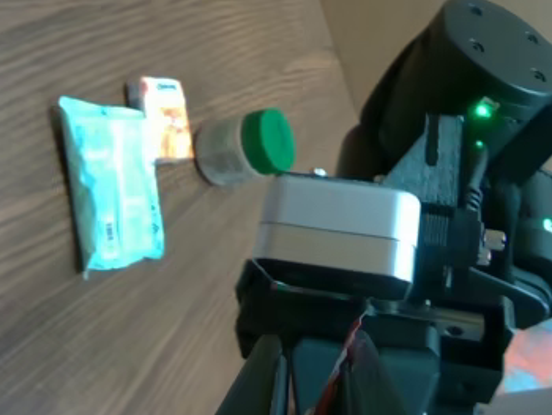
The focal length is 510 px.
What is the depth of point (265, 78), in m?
0.693
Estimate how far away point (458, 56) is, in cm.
18.2
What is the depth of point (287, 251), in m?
0.129
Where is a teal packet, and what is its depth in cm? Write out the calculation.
Position in the image: (111, 168)
Edges: (101, 107), (125, 266)
Size in pixels = sqrt((125 - 101)**2 + (266 - 107)**2) = 161 px
Physical size ~ 12.4 cm
Distance = focal length * physical size / size in pixels = 510 * 12.4 / 161 = 39.3 cm
